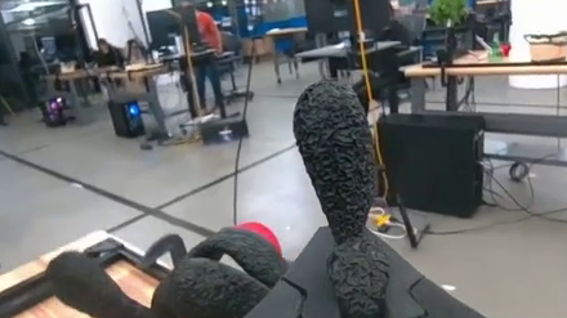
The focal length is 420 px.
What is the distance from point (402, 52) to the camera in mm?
2788

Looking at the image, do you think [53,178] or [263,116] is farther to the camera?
[263,116]

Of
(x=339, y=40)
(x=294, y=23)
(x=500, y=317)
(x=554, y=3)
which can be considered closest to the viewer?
(x=500, y=317)

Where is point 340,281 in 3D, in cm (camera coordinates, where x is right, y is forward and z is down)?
(1.0, 7.3, 2.2)

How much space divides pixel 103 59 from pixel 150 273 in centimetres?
585.1

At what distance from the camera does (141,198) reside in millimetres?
3523

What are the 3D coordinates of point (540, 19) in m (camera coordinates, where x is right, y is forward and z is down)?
(2.787, 4.418, -1.507)

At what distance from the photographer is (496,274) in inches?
74.79

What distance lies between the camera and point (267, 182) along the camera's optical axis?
346.0 centimetres

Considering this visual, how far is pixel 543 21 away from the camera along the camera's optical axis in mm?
4410

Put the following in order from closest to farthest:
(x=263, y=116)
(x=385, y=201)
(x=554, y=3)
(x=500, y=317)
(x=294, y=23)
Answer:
(x=500, y=317), (x=385, y=201), (x=554, y=3), (x=263, y=116), (x=294, y=23)

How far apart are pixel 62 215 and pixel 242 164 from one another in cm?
156.4

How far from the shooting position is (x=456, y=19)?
2.341 metres

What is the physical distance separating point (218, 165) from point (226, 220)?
1.177 metres

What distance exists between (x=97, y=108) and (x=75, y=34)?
3.919 ft

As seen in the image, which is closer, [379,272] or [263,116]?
[379,272]

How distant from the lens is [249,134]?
4.827 metres

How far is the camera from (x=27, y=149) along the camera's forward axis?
556.2cm

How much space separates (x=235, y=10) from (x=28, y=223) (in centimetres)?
400.4

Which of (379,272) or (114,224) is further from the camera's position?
(114,224)

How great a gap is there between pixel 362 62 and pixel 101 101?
5553 millimetres

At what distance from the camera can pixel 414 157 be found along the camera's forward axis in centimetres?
243.5

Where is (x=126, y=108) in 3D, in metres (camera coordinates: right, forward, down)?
(-1.995, 5.415, -0.637)
